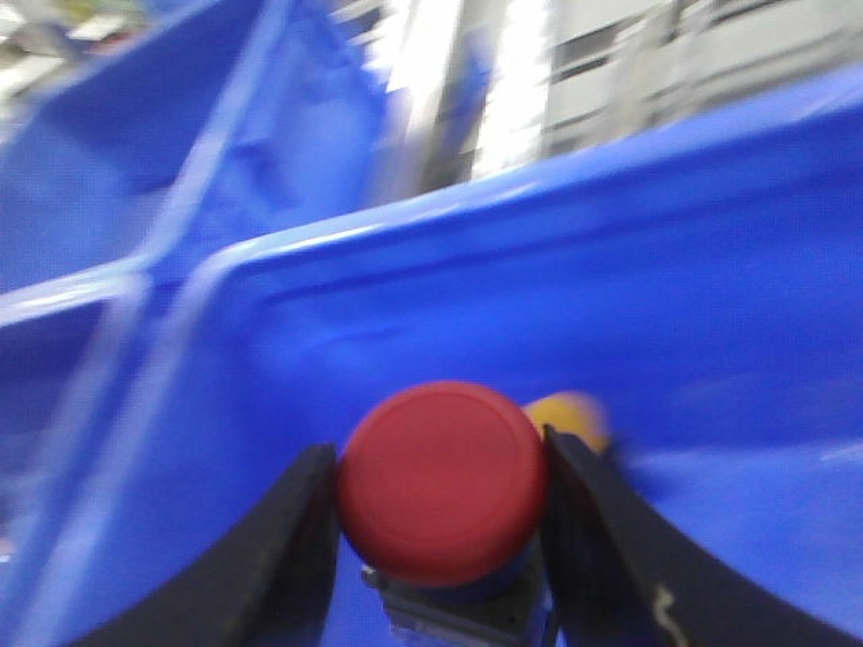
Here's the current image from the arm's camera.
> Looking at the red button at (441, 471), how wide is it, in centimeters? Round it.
About 3cm.
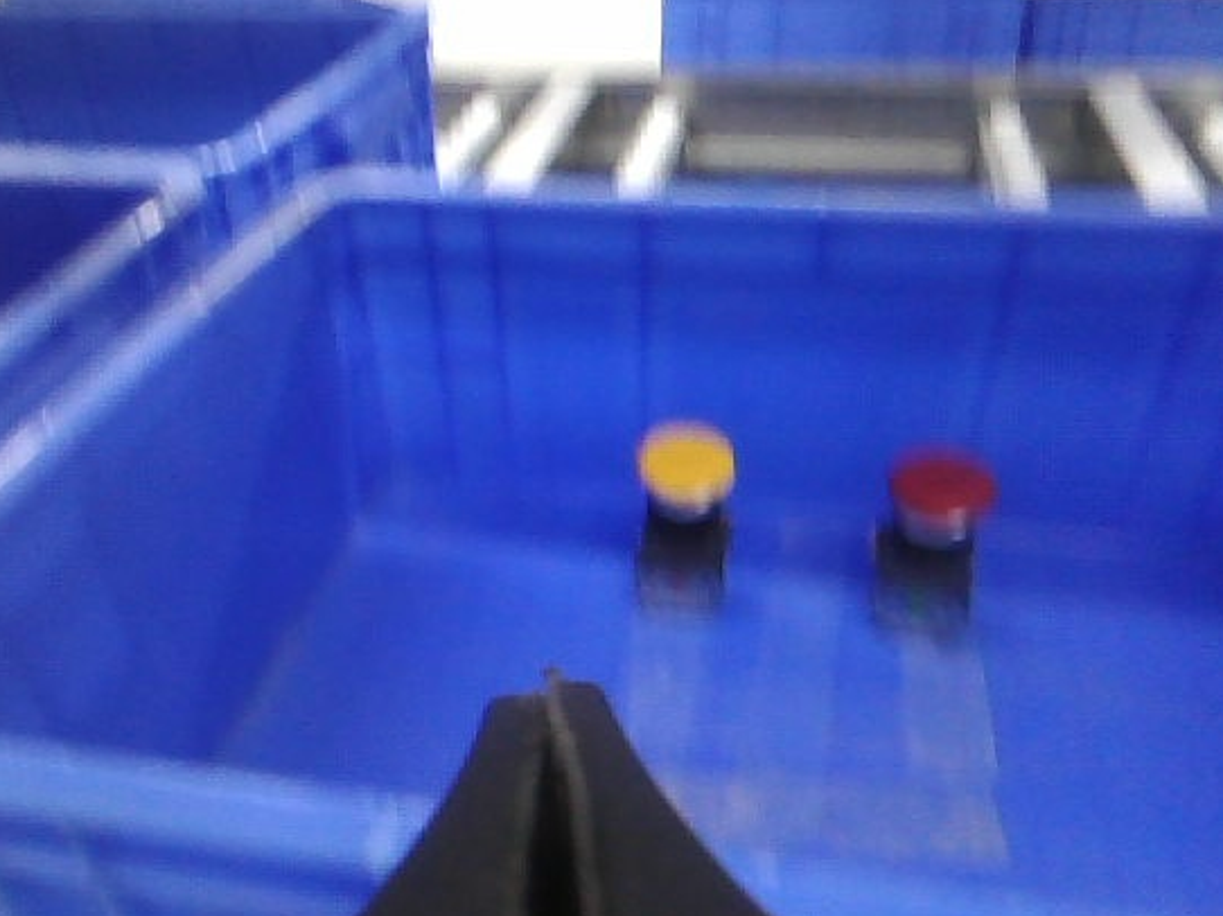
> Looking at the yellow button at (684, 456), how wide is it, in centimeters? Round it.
About 3cm.
